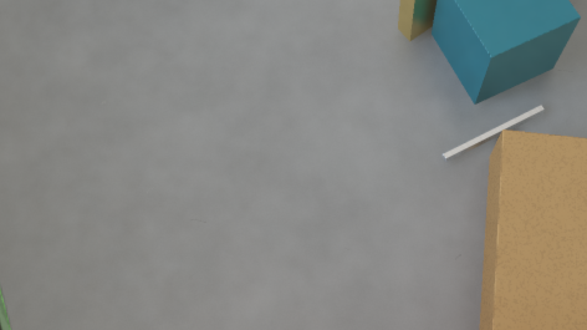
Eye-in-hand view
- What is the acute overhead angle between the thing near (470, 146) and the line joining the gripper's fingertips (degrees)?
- About 28 degrees
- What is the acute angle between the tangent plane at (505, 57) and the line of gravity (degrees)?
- About 1 degree
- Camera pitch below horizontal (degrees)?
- About 68 degrees
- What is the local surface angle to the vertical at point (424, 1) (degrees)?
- About 0 degrees
